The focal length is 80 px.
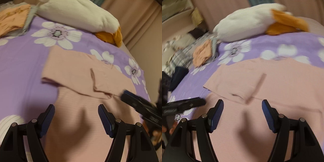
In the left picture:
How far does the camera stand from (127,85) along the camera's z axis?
352mm

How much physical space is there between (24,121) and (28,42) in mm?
288

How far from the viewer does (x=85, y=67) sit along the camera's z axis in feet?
0.900

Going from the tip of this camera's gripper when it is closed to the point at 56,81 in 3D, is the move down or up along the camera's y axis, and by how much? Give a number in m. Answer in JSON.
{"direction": "up", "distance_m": 0.043}

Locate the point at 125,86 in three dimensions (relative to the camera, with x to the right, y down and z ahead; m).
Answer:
(0.227, 0.024, 0.341)

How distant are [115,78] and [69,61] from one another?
0.222 metres

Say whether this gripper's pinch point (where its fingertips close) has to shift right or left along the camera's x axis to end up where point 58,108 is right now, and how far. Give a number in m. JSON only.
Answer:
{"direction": "left", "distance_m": 0.041}

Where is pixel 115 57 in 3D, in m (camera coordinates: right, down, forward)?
(0.218, -0.148, 0.440)

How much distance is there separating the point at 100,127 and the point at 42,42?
358 mm

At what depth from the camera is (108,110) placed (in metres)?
0.206

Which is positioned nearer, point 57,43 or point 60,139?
point 60,139

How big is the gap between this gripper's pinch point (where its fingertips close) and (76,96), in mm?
58

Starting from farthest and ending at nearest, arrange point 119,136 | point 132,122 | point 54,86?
point 132,122
point 54,86
point 119,136

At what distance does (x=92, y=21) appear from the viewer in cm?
30.2

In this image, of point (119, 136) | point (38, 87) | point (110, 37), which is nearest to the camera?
point (119, 136)

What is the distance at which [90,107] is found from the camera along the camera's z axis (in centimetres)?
18.5

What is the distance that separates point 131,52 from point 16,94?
168.3 cm

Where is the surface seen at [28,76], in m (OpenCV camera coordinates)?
(-0.131, -0.013, 0.159)

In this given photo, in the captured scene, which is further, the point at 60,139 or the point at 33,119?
the point at 60,139

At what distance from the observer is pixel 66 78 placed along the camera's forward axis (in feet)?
0.655

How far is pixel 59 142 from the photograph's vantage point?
0.107 metres

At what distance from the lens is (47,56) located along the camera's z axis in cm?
22.5

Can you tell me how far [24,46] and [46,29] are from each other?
0.567 ft

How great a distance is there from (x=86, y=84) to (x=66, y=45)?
0.206 metres

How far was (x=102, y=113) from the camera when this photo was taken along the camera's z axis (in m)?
0.094

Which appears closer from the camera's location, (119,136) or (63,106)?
(119,136)

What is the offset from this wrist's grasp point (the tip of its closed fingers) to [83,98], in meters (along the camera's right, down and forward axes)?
(0.012, 0.001, 0.064)
